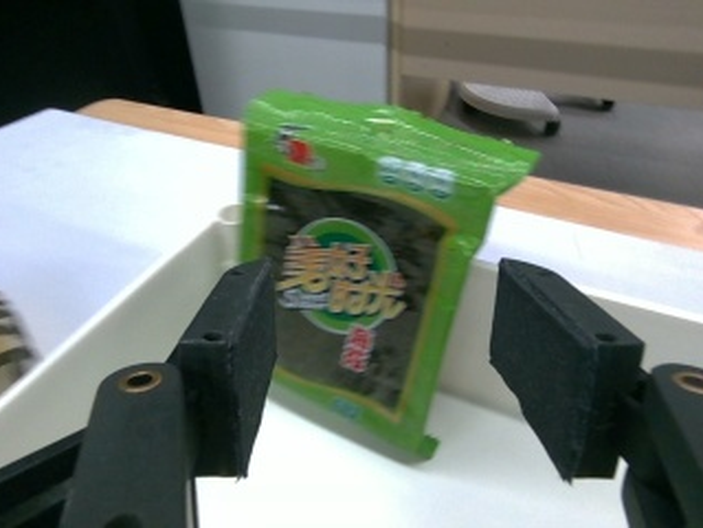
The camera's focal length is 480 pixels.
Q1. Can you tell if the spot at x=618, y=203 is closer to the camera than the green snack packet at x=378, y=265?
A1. no

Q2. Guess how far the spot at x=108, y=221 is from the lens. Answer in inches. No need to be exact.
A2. That's 15 inches.

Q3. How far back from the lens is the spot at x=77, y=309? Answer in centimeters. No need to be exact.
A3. Roughly 30 centimeters from the viewpoint.

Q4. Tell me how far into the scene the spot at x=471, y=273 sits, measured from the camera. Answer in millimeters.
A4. Maybe 202 millimeters.

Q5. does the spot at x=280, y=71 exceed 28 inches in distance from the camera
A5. yes

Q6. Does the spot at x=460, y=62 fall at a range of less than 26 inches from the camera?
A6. no

